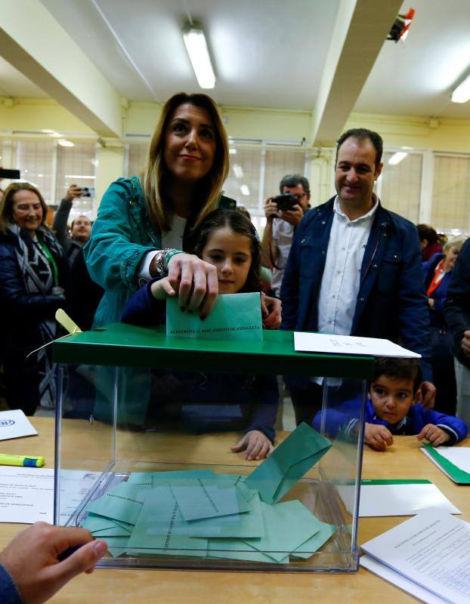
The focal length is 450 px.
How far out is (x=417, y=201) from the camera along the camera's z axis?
6.12 metres

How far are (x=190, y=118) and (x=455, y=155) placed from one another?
590 centimetres

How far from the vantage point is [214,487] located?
0.71 meters

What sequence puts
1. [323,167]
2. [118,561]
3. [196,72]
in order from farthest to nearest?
[323,167]
[196,72]
[118,561]

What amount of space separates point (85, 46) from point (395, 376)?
15.4 ft

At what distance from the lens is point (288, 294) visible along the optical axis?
1.88 meters

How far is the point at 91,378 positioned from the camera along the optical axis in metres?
0.64

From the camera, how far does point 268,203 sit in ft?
8.03

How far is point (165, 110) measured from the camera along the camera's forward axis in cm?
120

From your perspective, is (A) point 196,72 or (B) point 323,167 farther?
(B) point 323,167

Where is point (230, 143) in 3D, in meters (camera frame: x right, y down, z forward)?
(-0.05, -2.10, 5.97)

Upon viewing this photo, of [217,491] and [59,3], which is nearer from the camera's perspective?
[217,491]

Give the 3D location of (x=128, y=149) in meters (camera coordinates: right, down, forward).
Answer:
(-1.46, -2.10, 6.25)

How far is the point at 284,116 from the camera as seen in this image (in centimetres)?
611

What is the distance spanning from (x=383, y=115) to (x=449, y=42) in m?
1.91

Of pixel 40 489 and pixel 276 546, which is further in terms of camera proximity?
pixel 40 489

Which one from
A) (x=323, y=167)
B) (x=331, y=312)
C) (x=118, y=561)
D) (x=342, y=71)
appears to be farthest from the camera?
(x=323, y=167)

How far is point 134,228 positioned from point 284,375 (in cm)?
68

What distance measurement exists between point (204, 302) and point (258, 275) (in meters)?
0.61

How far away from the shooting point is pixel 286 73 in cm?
493

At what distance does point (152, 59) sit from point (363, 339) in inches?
192

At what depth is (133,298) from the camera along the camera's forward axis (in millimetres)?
809

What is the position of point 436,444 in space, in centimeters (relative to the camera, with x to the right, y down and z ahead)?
(49, 35, 110)
